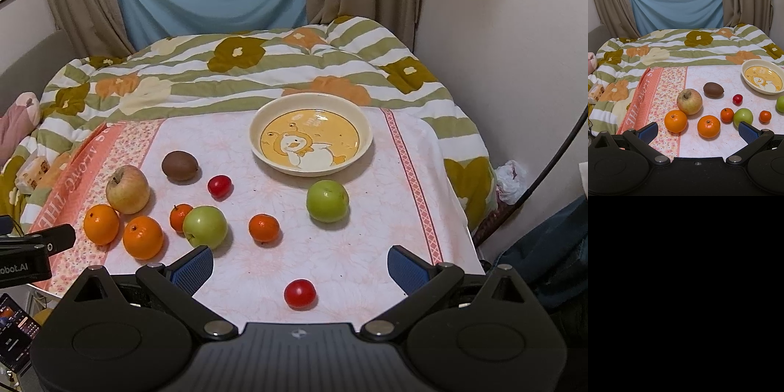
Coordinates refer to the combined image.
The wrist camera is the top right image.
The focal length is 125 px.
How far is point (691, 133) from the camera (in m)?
0.322
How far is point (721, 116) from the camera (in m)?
0.331
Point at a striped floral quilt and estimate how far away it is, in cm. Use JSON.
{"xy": [683, 45], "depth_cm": 102.5}
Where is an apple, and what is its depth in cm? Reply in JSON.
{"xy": [689, 101], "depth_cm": 32.4}
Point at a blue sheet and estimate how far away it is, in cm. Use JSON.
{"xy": [677, 8], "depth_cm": 127.3}
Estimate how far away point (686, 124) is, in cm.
31.9
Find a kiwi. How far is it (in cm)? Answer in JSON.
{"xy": [713, 89], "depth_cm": 38.6}
